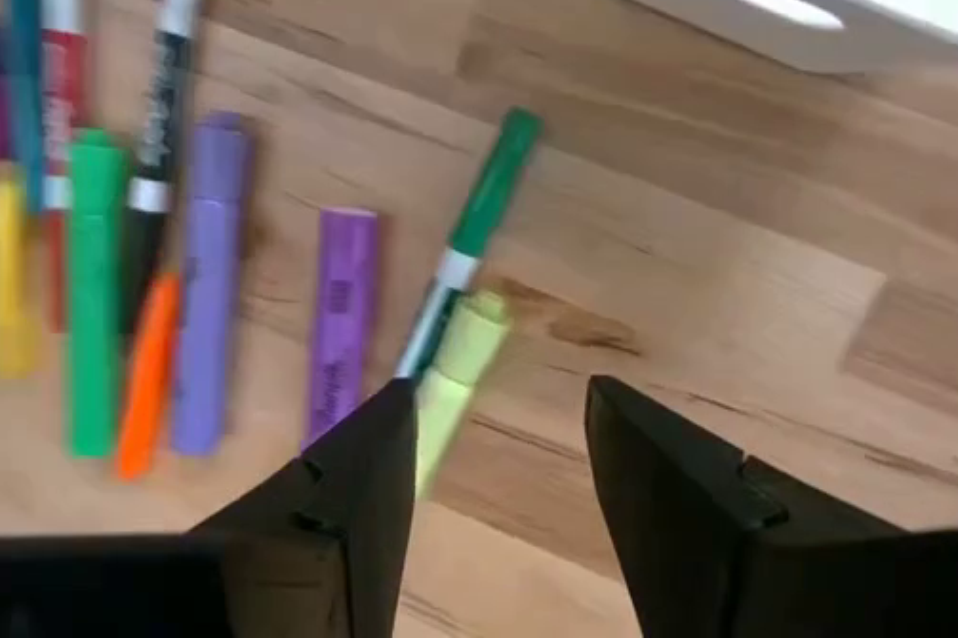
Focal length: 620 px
Which direction should a lid resting on the red marker at x=63, y=37 be shifted in the image to cover the purple marker at x=219, y=143 instead, left or right? Answer in JSON. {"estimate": "right"}
If the gripper must move toward the purple marker at x=219, y=143, should it shift left or right in this view? Answer in JSON. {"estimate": "left"}
Scanning the photo from top to bottom, do you reach the green marker at x=98, y=159 after the red marker at x=63, y=37? Answer in JSON. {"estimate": "yes"}
If the wrist camera were remounted upside down, on which side of the red marker at x=63, y=37 would the gripper show up in its photos, left or right? Answer in JSON. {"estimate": "left"}
